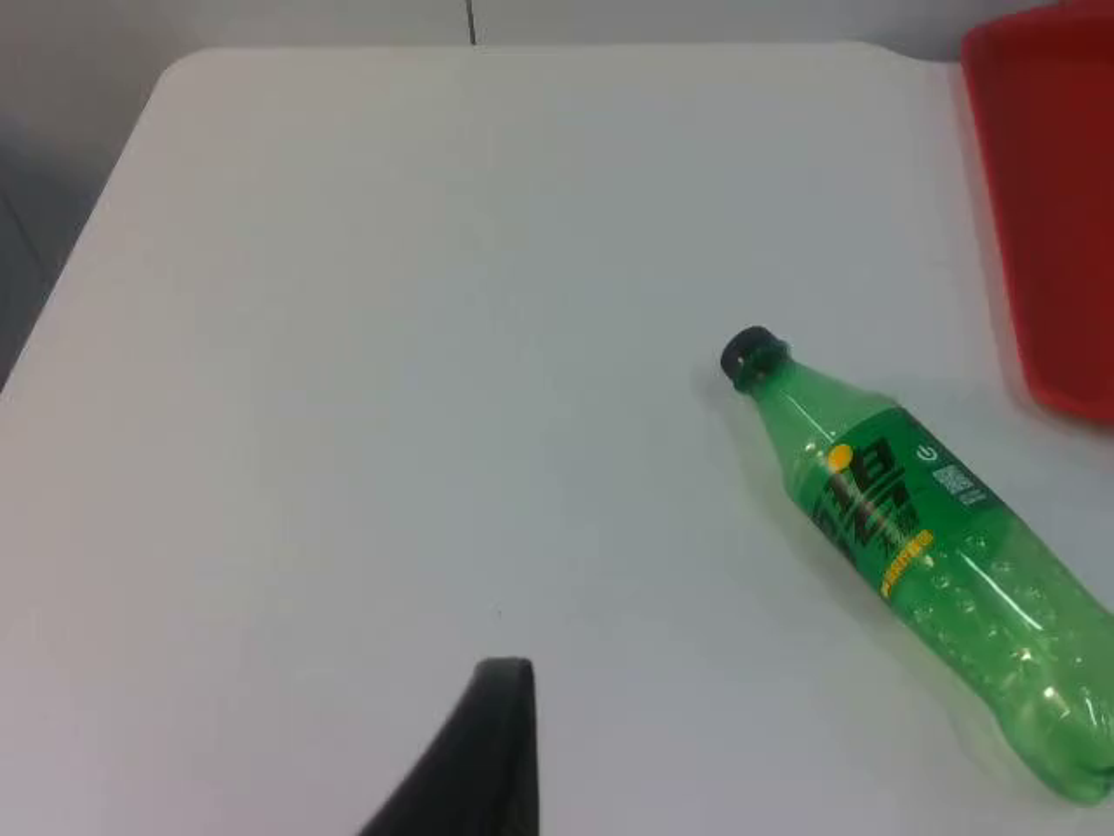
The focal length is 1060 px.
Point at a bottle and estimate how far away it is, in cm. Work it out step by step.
Location: (946, 552)
Endpoints: (884, 598), (998, 497)
Size in pixels = √((998 − 884)² + (598 − 497)²) = 152 px
Physical size ≈ 5.8 cm
Distance = focal length × physical size / size in pixels = 1060 × 5.8 / 152 = 40.4 cm
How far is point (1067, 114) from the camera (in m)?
0.67
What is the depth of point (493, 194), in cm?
63.6
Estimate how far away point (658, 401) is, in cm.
52.7
